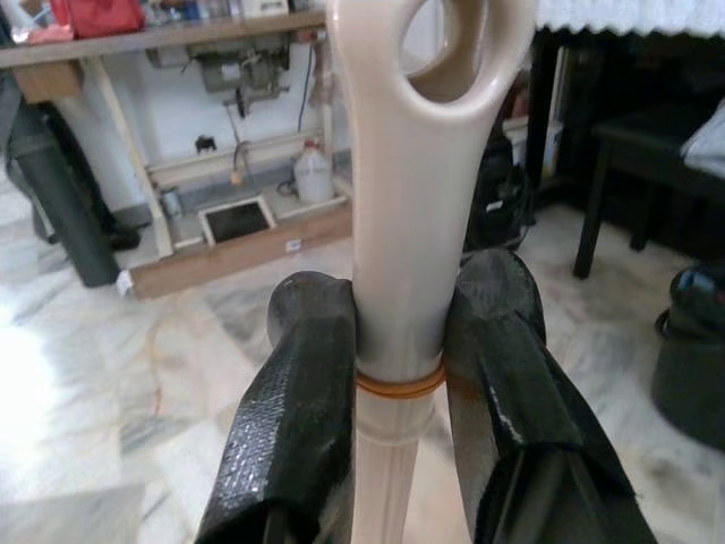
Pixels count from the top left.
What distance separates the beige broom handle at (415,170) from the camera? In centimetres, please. 7.0
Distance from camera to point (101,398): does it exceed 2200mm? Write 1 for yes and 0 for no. 0
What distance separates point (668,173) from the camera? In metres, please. 1.006
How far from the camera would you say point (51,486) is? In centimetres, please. 95.4
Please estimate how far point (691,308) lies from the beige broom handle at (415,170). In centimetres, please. 99.6
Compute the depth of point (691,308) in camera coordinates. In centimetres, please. 85.9
